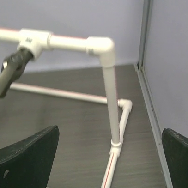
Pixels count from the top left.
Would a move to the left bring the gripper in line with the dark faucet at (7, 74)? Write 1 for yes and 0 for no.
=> 1
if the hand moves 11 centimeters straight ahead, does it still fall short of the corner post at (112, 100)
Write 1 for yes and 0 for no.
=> 1
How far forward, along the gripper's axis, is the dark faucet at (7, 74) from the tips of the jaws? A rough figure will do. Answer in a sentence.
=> In the gripper's forward direction, the gap from the tips to the dark faucet at (7, 74) measures 0.11 meters.
